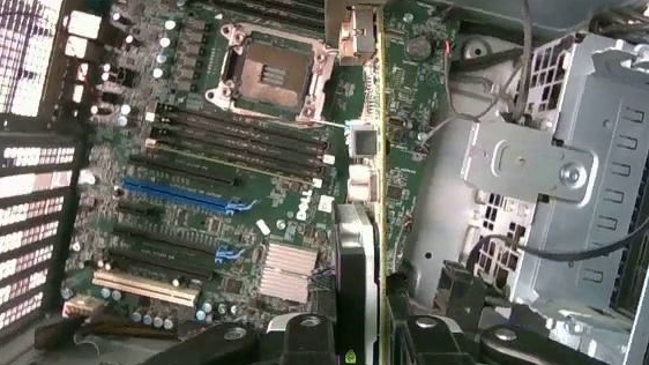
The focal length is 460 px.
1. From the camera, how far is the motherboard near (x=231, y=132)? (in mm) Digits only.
383
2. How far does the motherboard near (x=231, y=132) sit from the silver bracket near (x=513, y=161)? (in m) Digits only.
0.22
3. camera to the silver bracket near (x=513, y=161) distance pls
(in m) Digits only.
0.31
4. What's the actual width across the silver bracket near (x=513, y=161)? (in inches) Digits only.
2
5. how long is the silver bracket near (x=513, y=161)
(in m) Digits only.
0.09
